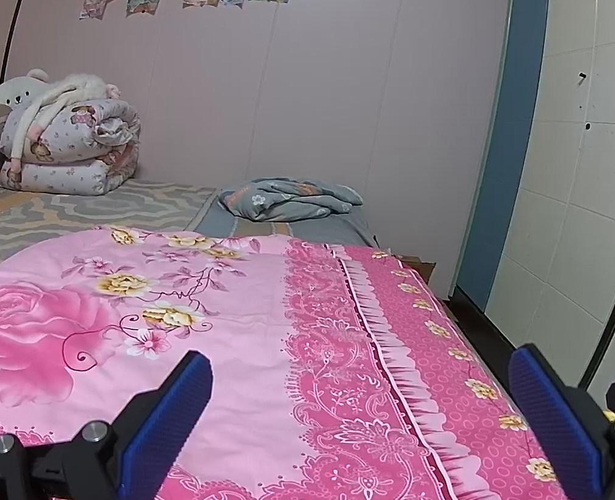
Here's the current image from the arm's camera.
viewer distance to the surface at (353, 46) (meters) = 1.64
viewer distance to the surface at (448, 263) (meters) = 1.98
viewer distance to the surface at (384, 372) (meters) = 0.48
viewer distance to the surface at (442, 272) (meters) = 2.00
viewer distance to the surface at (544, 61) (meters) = 1.24
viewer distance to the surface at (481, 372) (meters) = 0.51
